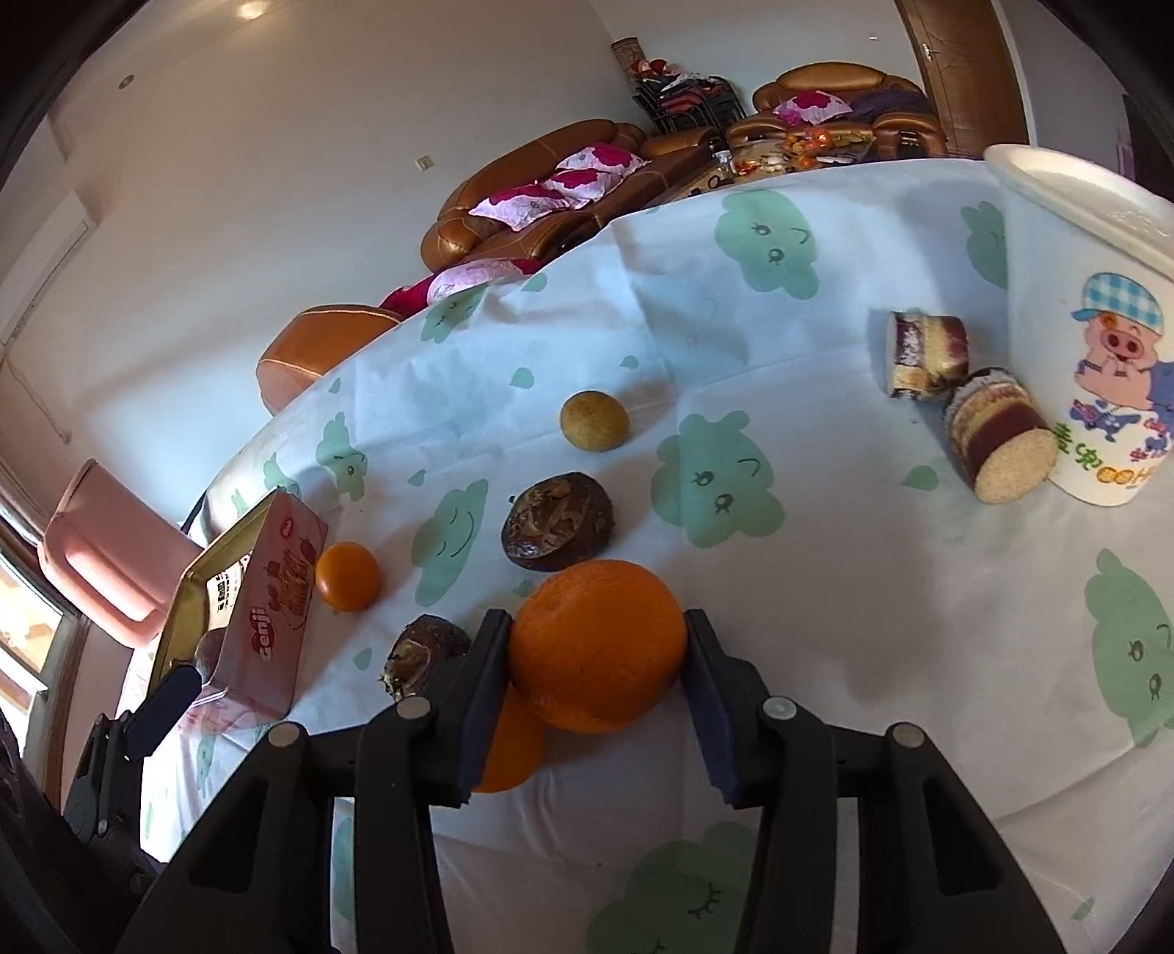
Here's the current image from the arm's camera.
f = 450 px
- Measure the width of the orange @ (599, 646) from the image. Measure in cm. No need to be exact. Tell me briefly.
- The estimated width of the orange @ (599, 646) is 4 cm.
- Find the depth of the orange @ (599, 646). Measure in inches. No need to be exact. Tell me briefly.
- In this image, the depth of the orange @ (599, 646) is roughly 4 in.
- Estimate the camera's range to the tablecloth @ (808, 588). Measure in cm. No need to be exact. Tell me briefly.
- From the viewpoint of this photo, the tablecloth @ (808, 588) is 12 cm away.
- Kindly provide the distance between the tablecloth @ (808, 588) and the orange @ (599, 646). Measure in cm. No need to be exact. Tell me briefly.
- The distance separating the tablecloth @ (808, 588) and the orange @ (599, 646) is roughly 7 cm.
